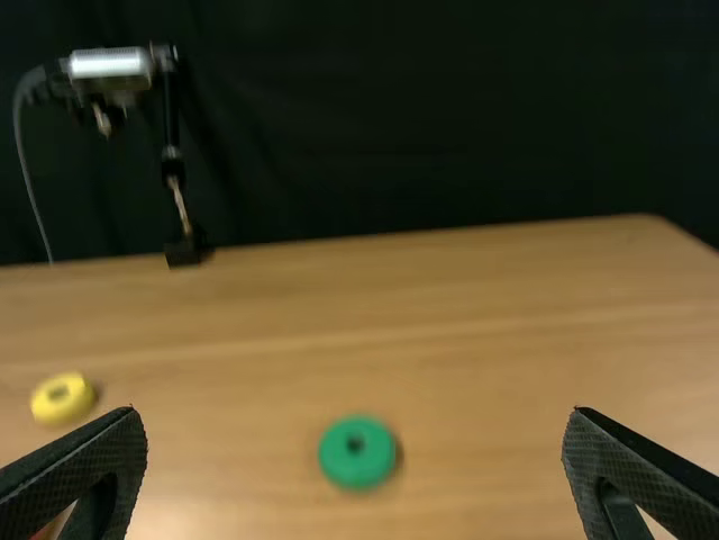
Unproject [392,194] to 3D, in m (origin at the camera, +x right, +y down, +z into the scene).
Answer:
(0.068, -0.132, 0.741)

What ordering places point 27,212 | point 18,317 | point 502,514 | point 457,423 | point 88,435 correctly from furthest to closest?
1. point 27,212
2. point 18,317
3. point 457,423
4. point 502,514
5. point 88,435

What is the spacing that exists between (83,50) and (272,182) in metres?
0.339

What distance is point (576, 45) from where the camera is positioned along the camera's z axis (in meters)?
0.624

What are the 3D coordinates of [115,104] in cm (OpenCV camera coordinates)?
(-27.1, -19.2, 49.4)

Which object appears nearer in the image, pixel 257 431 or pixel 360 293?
pixel 257 431

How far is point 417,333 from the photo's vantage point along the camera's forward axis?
45.8 centimetres

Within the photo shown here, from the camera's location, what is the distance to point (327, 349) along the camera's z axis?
447 millimetres

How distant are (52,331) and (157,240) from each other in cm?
28.2

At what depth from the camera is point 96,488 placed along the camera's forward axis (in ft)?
0.269

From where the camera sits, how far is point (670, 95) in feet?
2.132

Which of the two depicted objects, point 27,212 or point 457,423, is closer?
point 457,423

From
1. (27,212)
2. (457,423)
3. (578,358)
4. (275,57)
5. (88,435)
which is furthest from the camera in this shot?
(27,212)

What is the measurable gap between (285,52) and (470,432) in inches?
22.73

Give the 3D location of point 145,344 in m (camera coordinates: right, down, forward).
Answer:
(-0.228, 0.080, 0.478)

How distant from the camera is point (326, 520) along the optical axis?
29.4 cm

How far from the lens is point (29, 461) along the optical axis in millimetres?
68

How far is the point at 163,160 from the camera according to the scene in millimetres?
607

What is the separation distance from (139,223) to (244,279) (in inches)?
11.67

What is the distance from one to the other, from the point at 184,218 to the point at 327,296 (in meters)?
0.265

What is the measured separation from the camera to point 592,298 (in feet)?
1.591

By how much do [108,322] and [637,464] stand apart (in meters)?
0.566

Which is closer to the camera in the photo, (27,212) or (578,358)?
(578,358)
